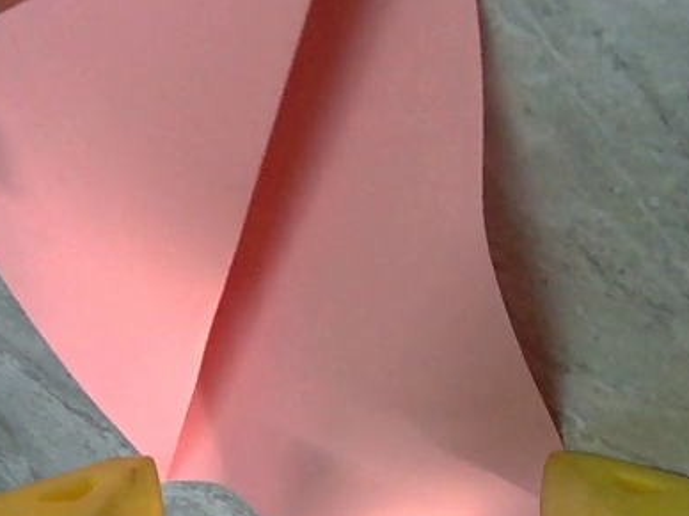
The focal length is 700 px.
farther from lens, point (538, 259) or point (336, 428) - Point (336, 428).
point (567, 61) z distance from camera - 7 cm.
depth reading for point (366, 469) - 12 cm.
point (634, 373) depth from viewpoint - 8 cm.
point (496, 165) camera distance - 8 cm.
